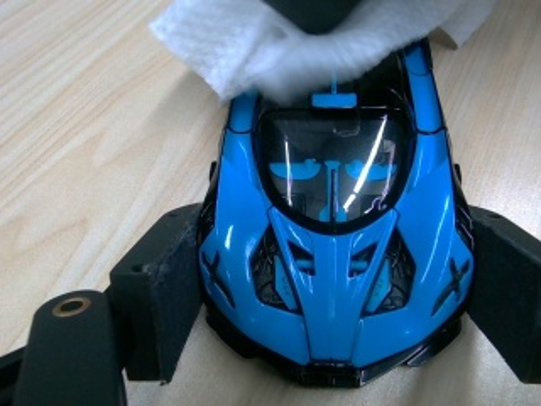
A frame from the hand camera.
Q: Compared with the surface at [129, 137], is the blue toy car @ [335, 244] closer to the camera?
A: Yes
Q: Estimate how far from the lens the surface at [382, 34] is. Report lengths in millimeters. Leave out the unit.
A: 96
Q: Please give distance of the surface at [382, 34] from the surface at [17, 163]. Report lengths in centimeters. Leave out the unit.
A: 13.5
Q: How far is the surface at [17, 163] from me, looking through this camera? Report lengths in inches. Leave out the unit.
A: 5.6
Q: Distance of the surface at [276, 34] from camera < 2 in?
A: No
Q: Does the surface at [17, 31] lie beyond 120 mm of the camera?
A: Yes
